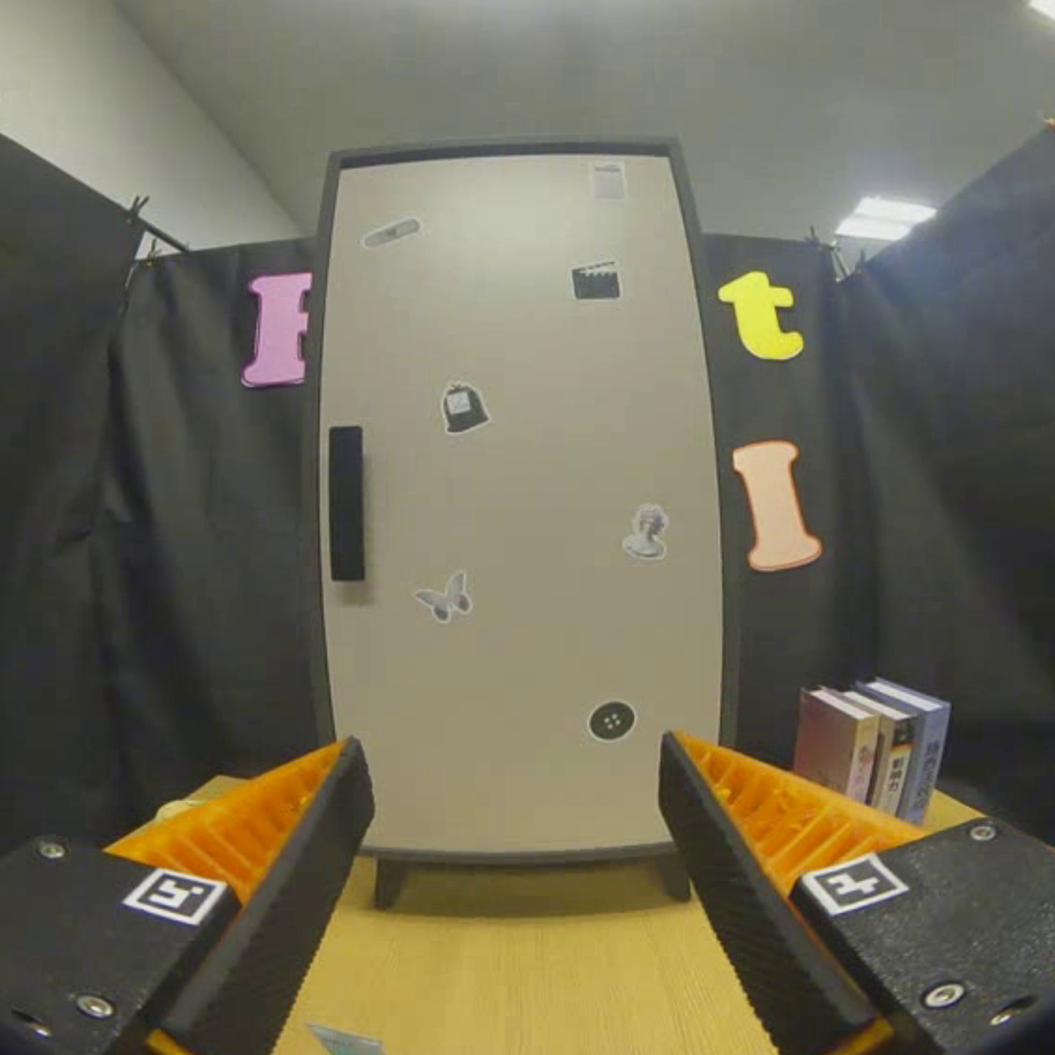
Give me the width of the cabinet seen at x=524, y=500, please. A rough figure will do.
That'd be about 34 centimeters.

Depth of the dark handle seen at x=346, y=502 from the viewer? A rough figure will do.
I'd estimate 50 centimeters.

